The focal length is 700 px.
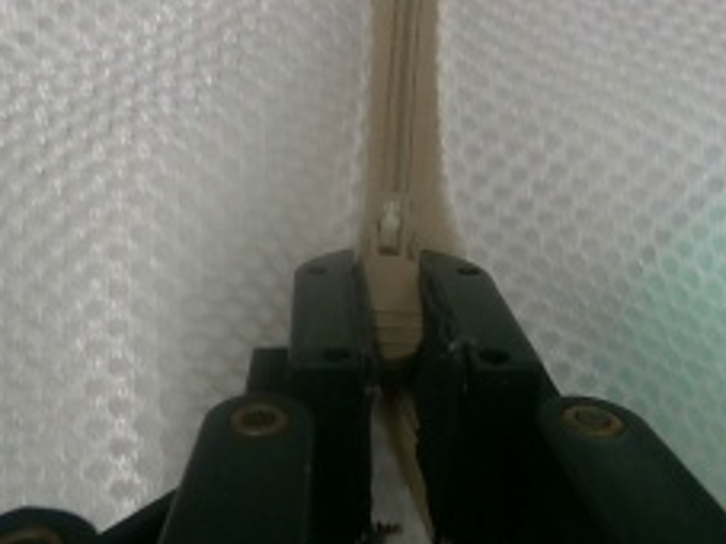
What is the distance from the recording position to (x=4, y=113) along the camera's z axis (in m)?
0.110

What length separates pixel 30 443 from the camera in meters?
0.108

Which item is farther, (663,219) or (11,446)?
(663,219)

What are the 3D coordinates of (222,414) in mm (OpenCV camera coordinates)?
(-15, 15, 70)

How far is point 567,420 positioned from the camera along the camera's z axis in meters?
0.070

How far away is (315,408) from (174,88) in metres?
0.068

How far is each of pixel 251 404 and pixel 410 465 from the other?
1.22 inches

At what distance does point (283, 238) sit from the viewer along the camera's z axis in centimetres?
11.0

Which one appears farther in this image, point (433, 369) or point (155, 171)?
point (155, 171)

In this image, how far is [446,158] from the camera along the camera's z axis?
0.374 feet

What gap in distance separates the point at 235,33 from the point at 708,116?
8.8cm

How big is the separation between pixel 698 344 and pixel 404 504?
6.8 cm

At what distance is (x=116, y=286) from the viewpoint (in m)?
0.111

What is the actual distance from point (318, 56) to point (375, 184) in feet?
0.079

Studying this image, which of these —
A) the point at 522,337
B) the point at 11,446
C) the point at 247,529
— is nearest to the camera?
the point at 247,529

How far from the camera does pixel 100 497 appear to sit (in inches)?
3.90

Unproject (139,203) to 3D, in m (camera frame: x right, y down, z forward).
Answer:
(-0.037, -0.011, 0.113)

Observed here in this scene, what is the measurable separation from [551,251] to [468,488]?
2.48 inches

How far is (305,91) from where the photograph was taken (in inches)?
4.52

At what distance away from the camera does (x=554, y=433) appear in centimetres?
6.8

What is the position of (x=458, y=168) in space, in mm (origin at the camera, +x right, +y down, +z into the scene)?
(15, -17, 114)

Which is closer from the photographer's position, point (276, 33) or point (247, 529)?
point (247, 529)

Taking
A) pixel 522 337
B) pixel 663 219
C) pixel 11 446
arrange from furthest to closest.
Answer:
pixel 663 219, pixel 11 446, pixel 522 337
